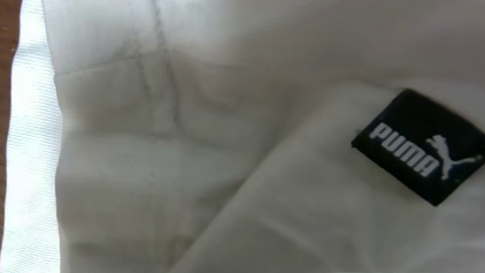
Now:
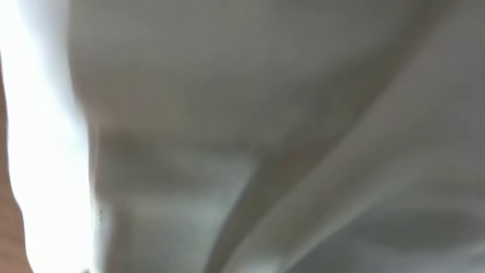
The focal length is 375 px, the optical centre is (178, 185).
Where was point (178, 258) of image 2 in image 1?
out of view
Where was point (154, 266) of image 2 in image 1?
out of view
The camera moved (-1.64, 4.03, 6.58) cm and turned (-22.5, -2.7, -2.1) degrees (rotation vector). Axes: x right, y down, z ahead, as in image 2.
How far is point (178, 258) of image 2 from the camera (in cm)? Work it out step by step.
Match in image 1: out of view, so can't triangulate
Depth ≈ 9.6 cm
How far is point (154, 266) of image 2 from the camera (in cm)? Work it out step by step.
Match in image 1: out of view, so can't triangulate
Depth ≈ 9.9 cm
